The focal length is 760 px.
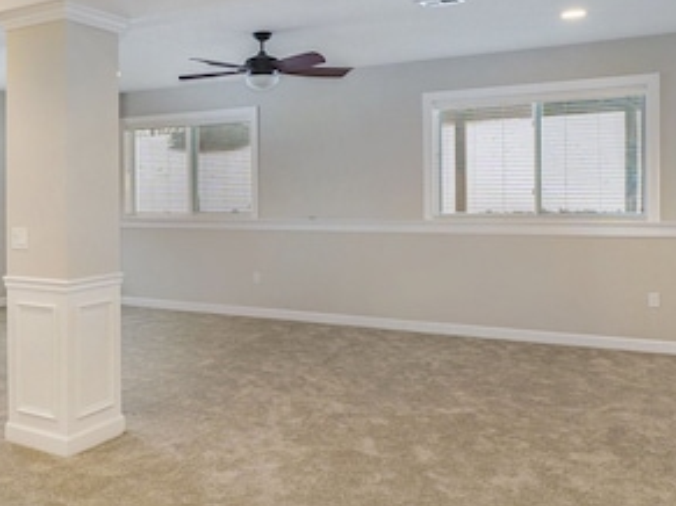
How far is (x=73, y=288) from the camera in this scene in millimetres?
3760

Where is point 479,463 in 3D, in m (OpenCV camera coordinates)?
(0.65, 1.01, 4.03)

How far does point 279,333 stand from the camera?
23.8 feet

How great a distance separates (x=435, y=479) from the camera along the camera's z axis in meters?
3.77

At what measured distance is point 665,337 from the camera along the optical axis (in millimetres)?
6834

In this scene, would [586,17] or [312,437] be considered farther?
[586,17]

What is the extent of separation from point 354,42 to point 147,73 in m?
2.28

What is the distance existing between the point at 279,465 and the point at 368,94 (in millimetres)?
4570

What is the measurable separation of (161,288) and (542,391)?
4624 mm

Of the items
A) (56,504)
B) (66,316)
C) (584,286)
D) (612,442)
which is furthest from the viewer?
(584,286)

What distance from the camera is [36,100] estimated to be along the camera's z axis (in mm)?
3735

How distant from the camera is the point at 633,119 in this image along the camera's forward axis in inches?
269

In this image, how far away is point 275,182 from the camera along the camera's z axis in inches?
317

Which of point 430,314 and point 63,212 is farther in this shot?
point 430,314

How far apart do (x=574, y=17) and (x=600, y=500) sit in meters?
3.50

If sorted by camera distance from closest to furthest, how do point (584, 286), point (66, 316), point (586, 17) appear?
1. point (66, 316)
2. point (586, 17)
3. point (584, 286)

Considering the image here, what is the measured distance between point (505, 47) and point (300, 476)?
14.8 ft

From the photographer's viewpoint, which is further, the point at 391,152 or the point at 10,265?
the point at 391,152

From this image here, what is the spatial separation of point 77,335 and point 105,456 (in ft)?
2.02

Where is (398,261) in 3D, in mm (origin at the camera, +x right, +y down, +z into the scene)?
(527, 63, 7564)

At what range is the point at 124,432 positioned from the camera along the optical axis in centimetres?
414

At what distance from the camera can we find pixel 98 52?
12.6 ft

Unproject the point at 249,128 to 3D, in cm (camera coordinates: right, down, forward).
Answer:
(-96, -134, 812)
